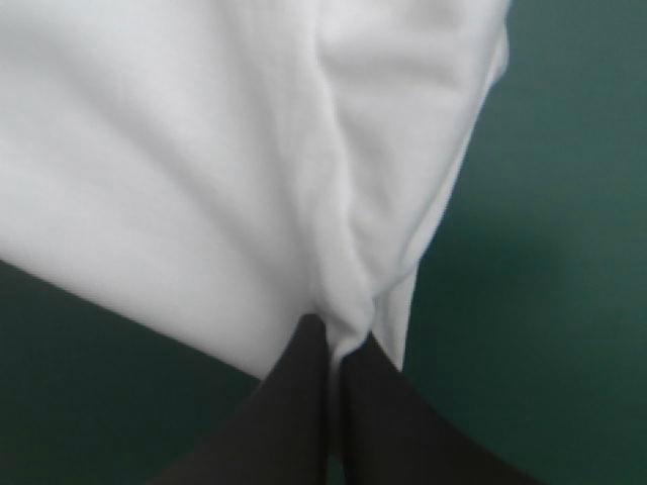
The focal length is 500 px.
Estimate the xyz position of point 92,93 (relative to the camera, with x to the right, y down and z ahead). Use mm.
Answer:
(-66, -36, 145)

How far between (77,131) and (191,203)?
0.131ft

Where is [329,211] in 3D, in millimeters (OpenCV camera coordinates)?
(2, -2, 136)

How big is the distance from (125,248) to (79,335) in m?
0.04

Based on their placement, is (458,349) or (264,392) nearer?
(264,392)

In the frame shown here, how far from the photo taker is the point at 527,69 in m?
0.13

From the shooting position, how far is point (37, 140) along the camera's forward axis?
0.15m

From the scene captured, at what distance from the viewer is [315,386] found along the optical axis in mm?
86

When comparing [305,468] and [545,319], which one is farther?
[545,319]

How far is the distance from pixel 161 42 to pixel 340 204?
0.221 feet

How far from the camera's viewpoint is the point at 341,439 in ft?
0.35

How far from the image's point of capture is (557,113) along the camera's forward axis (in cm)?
13.4

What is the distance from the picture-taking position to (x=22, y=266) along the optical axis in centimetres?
15.5

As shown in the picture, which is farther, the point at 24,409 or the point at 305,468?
the point at 24,409

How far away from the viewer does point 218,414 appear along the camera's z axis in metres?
0.16

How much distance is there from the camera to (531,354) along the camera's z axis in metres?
0.15

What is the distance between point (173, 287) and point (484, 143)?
0.10 metres
